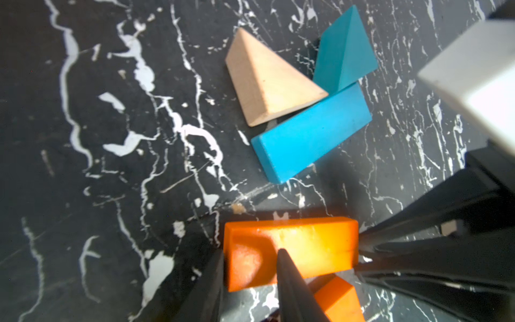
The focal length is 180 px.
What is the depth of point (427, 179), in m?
0.178
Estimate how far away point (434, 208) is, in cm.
9.4
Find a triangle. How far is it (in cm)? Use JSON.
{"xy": [267, 83], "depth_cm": 8.7}
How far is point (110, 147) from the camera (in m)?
0.087
